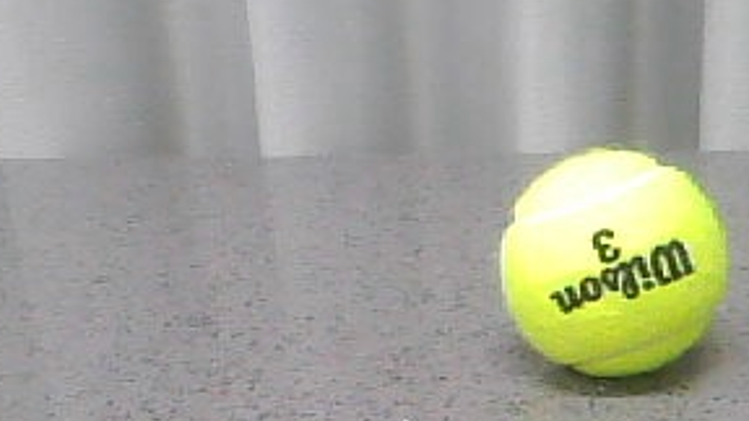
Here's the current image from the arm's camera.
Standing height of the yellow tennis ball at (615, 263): 0.066 m.
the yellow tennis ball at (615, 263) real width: 0.069 m.
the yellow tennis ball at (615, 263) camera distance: 0.373 m.
